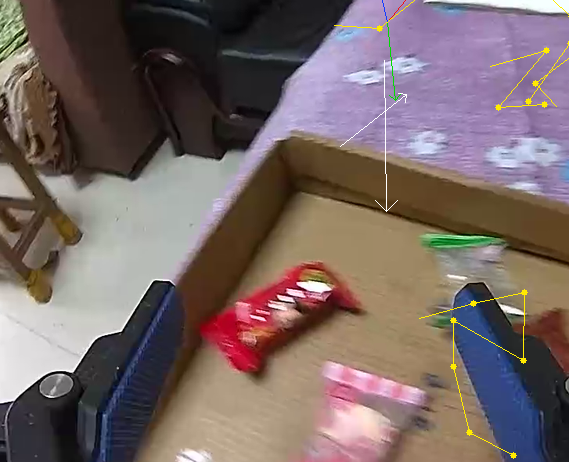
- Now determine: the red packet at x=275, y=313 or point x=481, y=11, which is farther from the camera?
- Point x=481, y=11 is the farther one.
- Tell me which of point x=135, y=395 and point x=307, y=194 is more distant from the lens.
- The more distant is point x=307, y=194.
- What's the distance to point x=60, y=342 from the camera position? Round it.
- Maybe 45 inches.
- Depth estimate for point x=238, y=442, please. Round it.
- 7 inches from the camera.
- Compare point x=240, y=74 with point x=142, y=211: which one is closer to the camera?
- Should be point x=240, y=74.
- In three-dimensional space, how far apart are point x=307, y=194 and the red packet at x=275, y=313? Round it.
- Around 3 inches.
